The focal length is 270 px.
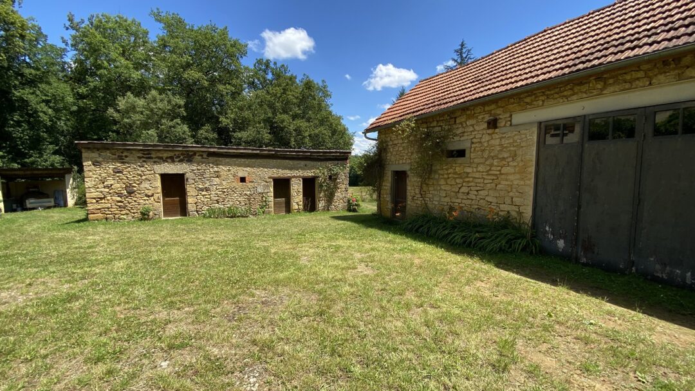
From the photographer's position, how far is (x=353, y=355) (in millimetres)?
2400

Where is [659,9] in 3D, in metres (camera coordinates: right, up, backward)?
(5.32, 3.16, -4.59)

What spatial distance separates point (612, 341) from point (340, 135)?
94.8 feet

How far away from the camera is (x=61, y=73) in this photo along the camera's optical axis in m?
21.0

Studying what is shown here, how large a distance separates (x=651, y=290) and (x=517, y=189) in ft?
8.67

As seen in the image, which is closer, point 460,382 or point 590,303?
point 460,382

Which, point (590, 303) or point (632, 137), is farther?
point (632, 137)

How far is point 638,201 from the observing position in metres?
4.14

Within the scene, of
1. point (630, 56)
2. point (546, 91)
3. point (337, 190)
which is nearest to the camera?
point (630, 56)

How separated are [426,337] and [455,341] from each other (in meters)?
0.26

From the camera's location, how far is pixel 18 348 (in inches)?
98.2

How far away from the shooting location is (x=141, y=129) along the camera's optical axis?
61.6ft

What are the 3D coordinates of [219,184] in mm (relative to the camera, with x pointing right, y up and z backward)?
(-5451, 464, -11414)

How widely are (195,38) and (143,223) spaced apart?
2133cm

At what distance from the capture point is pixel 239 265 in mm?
4875

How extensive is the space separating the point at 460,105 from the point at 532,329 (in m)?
5.30

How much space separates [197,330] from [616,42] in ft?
24.8

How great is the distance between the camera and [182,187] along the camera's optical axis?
1101 cm

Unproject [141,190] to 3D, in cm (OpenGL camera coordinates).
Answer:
(-779, 17, -1019)

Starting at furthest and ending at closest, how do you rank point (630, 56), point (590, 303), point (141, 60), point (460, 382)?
point (141, 60) → point (630, 56) → point (590, 303) → point (460, 382)

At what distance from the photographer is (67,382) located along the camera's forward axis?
2.11 metres

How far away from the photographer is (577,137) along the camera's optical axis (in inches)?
193
